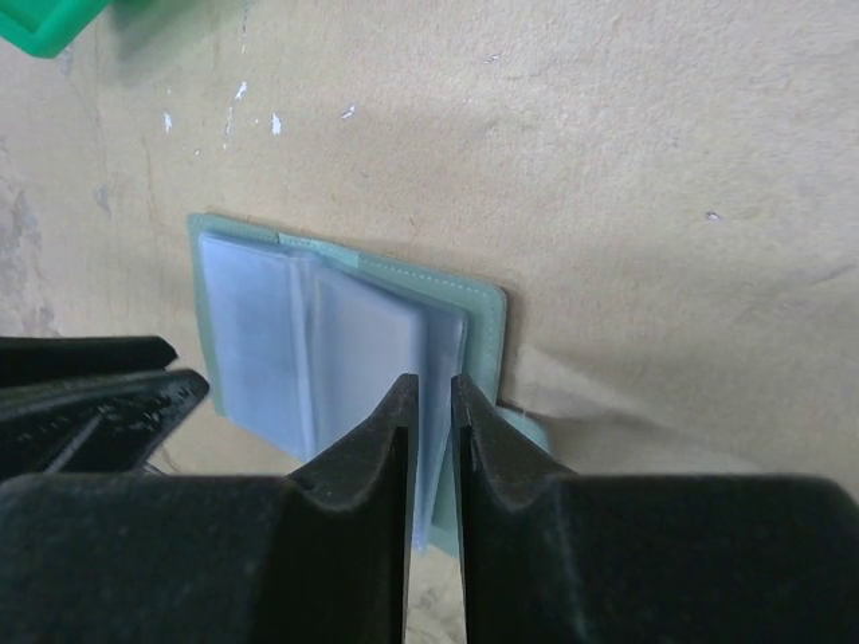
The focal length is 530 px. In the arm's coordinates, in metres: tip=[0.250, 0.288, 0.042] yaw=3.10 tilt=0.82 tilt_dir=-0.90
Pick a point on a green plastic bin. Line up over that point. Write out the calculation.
Green plastic bin: at (40, 27)
Going straight down, the gripper lands at: (483, 356)
Offset right in the image ~ -0.175 m
Offset up in the image ~ 0.111 m
Image right, in the arm's axes = (cos(yaw), sin(yaw)) = (cos(3.10), sin(3.10)) = (-0.999, 0.042)
Image up, in the arm's axes = (-sin(yaw), cos(yaw)) = (-0.042, -0.999)
Move = offset right * image right + offset up * image up = -0.175 * (-0.999, 0.042) + 0.111 * (-0.042, -0.999) = (0.170, -0.118) m
New position = tip + move = (0.250, 0.288) + (0.170, -0.118) = (0.420, 0.170) m
Distance to move = sqrt(0.170**2 + (-0.118)**2) = 0.207 m
Lined up to begin with (within 0.02 m)? 0.207 >= 0.02, so no
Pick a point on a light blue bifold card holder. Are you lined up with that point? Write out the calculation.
Light blue bifold card holder: at (312, 325)
Going straight down, the gripper lands at: (483, 356)
Offset right in the image ~ -0.072 m
Offset up in the image ~ 0.000 m
Image right, in the arm's axes = (cos(yaw), sin(yaw)) = (cos(3.10), sin(3.10)) = (-0.999, 0.042)
Image up, in the arm's axes = (-sin(yaw), cos(yaw)) = (-0.042, -0.999)
Move = offset right * image right + offset up * image up = -0.072 * (-0.999, 0.042) + 0.000 * (-0.042, -0.999) = (0.072, -0.003) m
New position = tip + move = (0.250, 0.288) + (0.072, -0.003) = (0.322, 0.285) m
Distance to move = sqrt(0.072**2 + (-0.003)**2) = 0.072 m
Lined up (within 0.02 m)? 0.072 >= 0.02, so no
